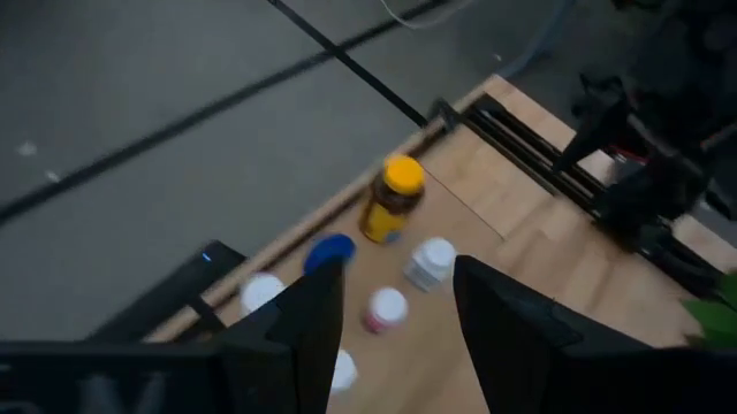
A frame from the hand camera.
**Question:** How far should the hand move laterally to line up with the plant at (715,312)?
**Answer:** right: 8.5 inches

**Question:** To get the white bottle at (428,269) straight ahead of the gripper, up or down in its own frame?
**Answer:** down

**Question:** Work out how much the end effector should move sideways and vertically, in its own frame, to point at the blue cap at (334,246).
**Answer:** left: 2.1 inches, then down: 5.1 inches

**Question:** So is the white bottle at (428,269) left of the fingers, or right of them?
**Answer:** right

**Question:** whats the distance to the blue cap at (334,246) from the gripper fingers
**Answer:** 12.8 inches

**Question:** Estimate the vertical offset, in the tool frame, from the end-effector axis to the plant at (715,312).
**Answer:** down: 3.5 inches

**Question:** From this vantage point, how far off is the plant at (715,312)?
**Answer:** 9.5 inches

